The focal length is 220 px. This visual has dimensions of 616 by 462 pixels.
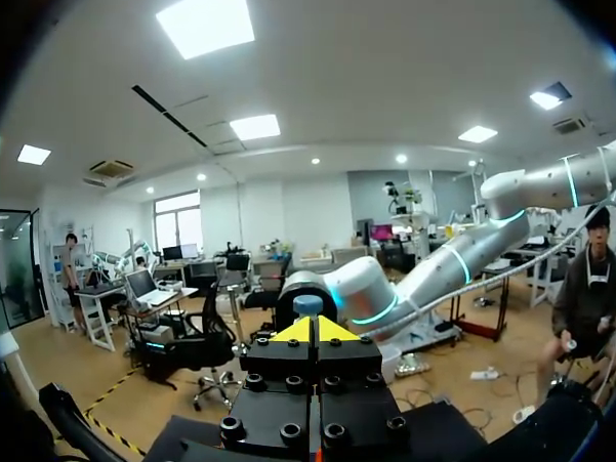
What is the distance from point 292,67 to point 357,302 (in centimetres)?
203.0

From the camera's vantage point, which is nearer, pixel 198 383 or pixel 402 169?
pixel 198 383

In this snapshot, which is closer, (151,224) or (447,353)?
(447,353)

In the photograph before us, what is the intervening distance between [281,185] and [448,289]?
15.233ft

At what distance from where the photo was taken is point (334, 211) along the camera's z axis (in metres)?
4.841

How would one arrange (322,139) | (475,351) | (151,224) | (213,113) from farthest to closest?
1. (151,224)
2. (322,139)
3. (213,113)
4. (475,351)

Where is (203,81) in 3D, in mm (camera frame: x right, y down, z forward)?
(-970, -1387, 1485)

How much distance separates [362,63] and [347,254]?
3.710 m

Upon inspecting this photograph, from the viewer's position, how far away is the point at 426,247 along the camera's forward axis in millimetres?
1934

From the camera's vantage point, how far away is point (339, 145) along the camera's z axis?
3.447 m

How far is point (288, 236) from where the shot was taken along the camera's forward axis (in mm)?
4802

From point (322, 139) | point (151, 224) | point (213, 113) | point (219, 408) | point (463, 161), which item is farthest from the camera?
point (151, 224)

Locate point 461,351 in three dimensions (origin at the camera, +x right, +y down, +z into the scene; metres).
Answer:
(1.375, 1.078, 1.362)

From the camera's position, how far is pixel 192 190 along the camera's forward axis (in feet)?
15.593

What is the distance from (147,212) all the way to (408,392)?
6.784 metres

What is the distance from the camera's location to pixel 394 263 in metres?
4.051

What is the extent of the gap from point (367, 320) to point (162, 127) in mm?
2895

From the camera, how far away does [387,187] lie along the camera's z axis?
6.331 ft

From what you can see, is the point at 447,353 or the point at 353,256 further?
the point at 353,256

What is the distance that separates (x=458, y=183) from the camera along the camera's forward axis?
5.153 meters

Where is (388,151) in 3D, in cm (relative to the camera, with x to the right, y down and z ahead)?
(153.8, -154.1, 377.0)

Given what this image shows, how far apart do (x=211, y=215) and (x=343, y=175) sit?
3.185 meters

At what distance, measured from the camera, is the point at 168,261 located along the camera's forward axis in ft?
15.485
